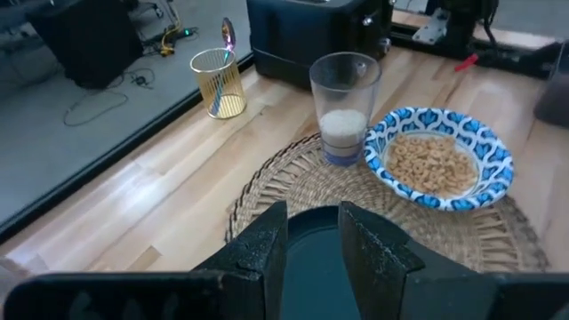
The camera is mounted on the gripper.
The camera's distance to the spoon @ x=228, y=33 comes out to 0.490m.
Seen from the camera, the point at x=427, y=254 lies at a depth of 0.066m.
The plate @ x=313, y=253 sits 0.337m from the camera.
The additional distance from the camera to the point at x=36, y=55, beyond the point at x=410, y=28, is 1.969m.
